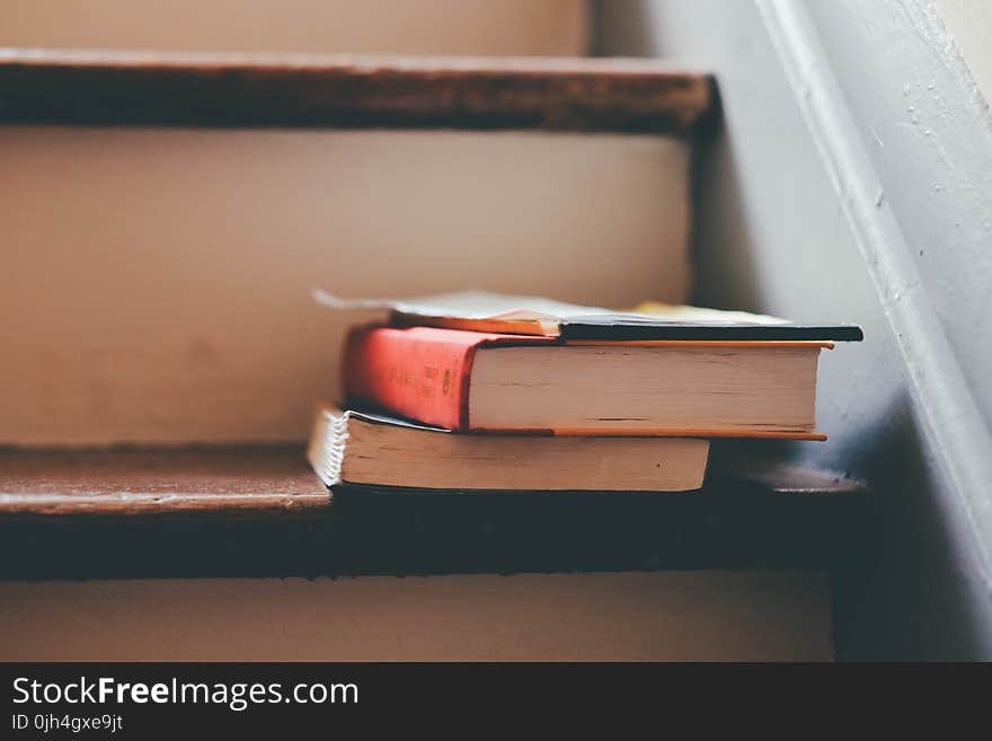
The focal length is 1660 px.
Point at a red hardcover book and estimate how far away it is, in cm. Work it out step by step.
Location: (584, 384)
Edges: (344, 373), (814, 394)
Size in pixels = √((814 − 344)² + (394 − 373)²) = 470 px
True size ≈ 18.9 cm
Depth = focal length × true size ÷ size in pixels = 1660 × 18.9 ÷ 470 = 66.8 cm
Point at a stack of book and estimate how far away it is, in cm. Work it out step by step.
Location: (560, 391)
Edges: (321, 405), (858, 337)
Size in pixels = √((858 − 321)² + (405 − 337)²) = 541 px
True size ≈ 21.7 cm
Depth = focal length × true size ÷ size in pixels = 1660 × 21.7 ÷ 541 = 66.6 cm
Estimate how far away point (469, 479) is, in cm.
66.4
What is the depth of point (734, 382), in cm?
67.0
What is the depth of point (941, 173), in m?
0.67
